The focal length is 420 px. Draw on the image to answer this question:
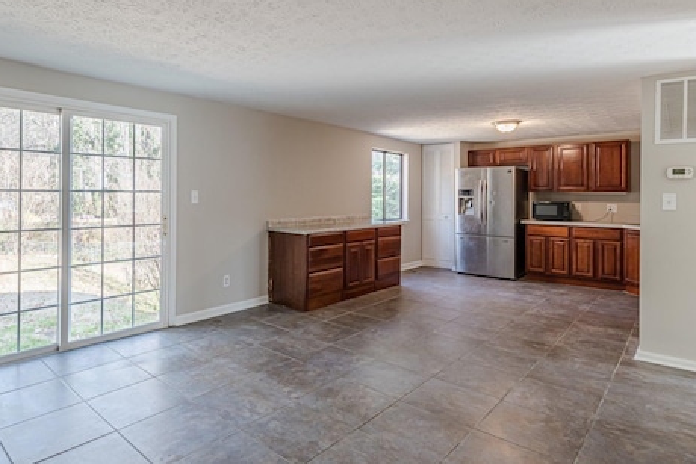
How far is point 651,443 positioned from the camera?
2577 mm

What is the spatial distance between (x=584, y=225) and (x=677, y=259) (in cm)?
309

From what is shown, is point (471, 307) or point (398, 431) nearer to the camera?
point (398, 431)

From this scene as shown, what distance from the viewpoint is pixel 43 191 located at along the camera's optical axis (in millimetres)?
3202

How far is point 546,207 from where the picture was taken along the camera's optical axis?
7115 millimetres

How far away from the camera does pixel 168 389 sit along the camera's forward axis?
286 cm

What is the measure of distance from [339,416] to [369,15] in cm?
235

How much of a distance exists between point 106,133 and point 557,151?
6.54 m

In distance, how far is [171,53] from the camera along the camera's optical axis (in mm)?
2833

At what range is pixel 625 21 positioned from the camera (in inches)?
98.8

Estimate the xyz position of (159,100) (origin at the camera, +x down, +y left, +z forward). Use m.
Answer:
(-1.29, 1.86, 3.88)

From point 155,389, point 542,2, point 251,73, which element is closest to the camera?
point 542,2

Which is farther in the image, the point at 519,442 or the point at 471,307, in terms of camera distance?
the point at 471,307

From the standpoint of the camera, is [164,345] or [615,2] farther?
[164,345]

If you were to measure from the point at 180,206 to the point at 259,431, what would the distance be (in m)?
2.50

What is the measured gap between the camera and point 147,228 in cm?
394

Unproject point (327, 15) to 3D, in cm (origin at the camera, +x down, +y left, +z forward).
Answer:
(-123, 12, 230)

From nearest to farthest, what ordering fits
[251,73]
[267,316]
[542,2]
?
[542,2] → [251,73] → [267,316]

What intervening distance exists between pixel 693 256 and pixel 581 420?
5.96 ft

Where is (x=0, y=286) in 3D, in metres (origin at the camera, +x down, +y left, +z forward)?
(0.42, 2.70, 3.04)

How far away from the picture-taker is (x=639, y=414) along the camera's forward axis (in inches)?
114

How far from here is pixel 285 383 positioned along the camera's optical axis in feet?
10.00

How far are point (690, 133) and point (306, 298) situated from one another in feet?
12.2
